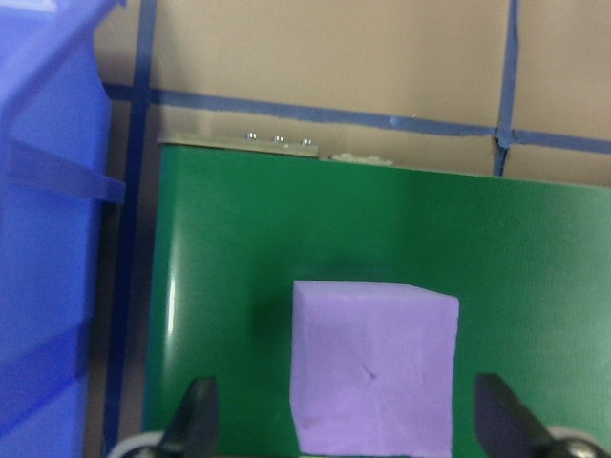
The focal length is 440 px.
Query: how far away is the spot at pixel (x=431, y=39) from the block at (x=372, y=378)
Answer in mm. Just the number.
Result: 231
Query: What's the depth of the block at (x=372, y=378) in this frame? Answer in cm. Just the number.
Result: 17.6
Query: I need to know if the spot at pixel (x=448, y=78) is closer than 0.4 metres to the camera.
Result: yes
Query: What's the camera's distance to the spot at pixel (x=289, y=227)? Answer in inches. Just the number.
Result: 8.7
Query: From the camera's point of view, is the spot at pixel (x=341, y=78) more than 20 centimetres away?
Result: yes
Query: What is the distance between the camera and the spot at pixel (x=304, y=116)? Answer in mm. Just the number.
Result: 292
